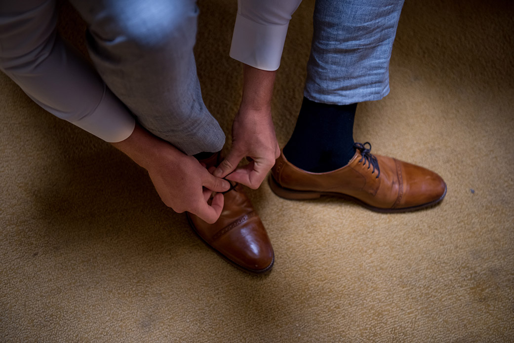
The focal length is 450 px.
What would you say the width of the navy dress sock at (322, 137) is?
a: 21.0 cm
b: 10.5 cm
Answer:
b: 10.5 cm
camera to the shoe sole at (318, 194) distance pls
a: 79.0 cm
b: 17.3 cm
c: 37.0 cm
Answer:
a: 79.0 cm
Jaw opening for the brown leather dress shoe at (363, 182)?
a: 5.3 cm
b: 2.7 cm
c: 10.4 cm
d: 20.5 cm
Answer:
c: 10.4 cm
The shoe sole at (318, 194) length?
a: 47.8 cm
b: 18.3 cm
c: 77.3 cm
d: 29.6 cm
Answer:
d: 29.6 cm
